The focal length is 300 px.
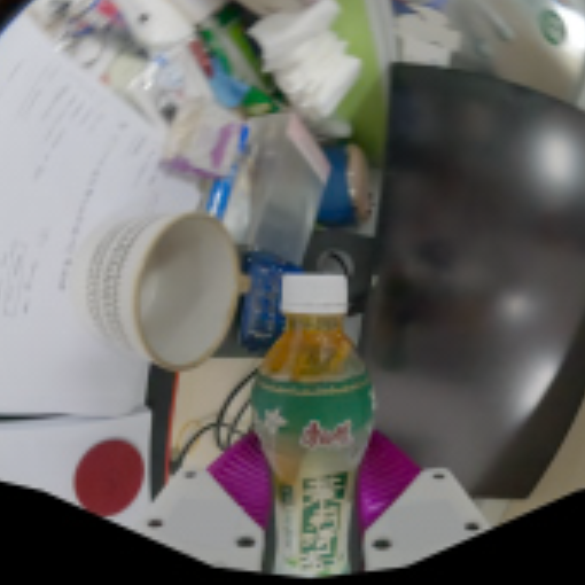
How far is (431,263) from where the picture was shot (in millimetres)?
300

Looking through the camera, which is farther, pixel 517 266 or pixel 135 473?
pixel 517 266

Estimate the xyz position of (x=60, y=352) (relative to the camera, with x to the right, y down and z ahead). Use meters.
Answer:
(-0.154, 0.037, 0.150)

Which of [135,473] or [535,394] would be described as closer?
[135,473]

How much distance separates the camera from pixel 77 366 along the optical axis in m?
0.164

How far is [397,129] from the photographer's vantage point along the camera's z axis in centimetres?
29.6

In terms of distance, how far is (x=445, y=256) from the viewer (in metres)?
0.292

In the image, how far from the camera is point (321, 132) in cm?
38.5

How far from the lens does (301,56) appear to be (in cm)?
22.0

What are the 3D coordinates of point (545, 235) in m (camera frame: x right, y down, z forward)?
(0.274, -0.067, 0.236)

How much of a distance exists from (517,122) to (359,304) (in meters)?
0.325

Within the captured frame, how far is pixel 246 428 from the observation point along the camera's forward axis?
417mm

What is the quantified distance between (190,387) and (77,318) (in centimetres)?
16.7

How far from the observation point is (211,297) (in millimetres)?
196

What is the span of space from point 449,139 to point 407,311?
20.5cm

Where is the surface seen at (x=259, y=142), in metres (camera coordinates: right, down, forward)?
(-0.037, -0.160, 0.292)

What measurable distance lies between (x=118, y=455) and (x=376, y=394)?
29.1cm

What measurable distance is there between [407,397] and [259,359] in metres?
0.216

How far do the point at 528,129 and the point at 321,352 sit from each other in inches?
14.14

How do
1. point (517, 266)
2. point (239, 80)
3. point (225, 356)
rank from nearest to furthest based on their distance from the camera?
1. point (239, 80)
2. point (517, 266)
3. point (225, 356)

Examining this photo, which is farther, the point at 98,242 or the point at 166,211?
the point at 166,211

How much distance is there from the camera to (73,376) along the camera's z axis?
16.1 cm

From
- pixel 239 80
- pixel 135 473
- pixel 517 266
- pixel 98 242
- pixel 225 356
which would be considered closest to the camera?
pixel 98 242
